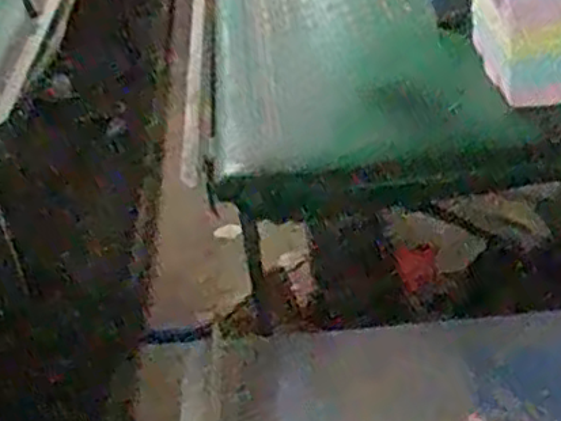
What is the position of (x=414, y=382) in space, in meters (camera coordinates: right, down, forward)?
(0.141, 0.179, 0.821)

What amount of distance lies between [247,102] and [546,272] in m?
0.823

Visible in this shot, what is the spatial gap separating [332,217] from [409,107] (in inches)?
14.39

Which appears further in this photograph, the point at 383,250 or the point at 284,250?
the point at 284,250

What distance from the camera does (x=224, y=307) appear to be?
216.8cm

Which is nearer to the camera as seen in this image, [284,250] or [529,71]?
[529,71]

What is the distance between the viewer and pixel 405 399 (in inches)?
31.52

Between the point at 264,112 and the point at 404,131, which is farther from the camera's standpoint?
the point at 264,112

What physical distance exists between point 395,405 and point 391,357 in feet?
0.236

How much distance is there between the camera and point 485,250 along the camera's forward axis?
191.3 cm

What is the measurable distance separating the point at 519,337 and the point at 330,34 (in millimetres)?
1833

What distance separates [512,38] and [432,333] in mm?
933

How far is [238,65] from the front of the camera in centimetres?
200.0

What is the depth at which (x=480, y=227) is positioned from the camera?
1885 mm

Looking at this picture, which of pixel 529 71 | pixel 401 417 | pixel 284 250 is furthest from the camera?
pixel 284 250

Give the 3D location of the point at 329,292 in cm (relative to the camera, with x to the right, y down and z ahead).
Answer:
(13.0, 21.7, 210.4)

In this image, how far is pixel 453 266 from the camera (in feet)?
6.467

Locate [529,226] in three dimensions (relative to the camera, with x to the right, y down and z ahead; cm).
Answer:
(58.3, 3.6, 185.5)

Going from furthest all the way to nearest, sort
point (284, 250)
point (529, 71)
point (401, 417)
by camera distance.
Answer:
point (284, 250) → point (529, 71) → point (401, 417)

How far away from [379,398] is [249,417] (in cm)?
13.5

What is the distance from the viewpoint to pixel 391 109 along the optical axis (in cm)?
172.5

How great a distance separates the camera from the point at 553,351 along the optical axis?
2.740ft

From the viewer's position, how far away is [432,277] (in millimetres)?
1982
